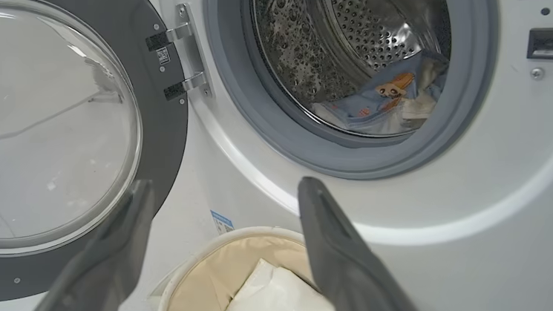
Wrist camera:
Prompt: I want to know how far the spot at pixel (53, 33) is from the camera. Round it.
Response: Around 39 centimeters.

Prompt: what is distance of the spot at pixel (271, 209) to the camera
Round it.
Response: Its depth is about 59 centimeters.

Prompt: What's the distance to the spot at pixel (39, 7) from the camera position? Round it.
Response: Roughly 37 centimeters.

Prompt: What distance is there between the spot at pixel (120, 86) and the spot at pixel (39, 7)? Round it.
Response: My estimate is 13 centimeters.

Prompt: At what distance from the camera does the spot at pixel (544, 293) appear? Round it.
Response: Its depth is about 37 centimeters.

